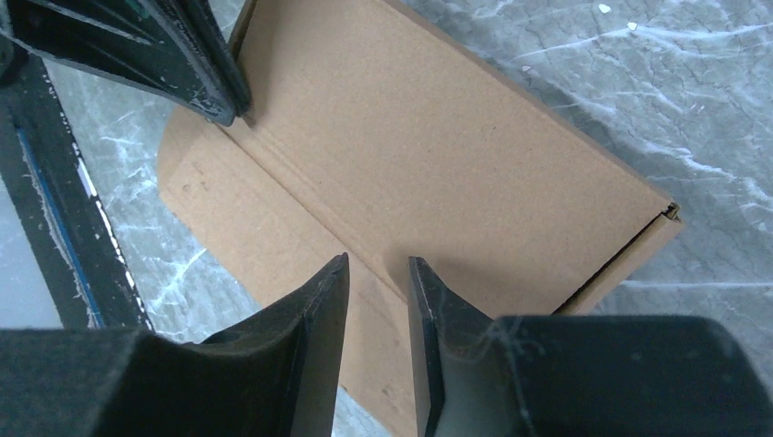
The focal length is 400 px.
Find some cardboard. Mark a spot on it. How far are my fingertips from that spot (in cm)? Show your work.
Where the fingertips would meet: at (378, 266), depth ≈ 14.9 cm
Cardboard: at (393, 158), depth ≈ 15.5 cm
Ahead = object depth - fingertip depth = 15.5 - 14.9 = 0.6 cm
Right of the fingertips ≈ 0.6 cm
Down from the fingertips ≈ -4.1 cm
Straight-line distance = √(ahead² + right² + down²) = √(0.6² + 0.6² + (-4.1)²) = 4.2 cm
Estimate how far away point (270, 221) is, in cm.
18.2
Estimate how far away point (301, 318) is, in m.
0.09
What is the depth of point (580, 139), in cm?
12.9
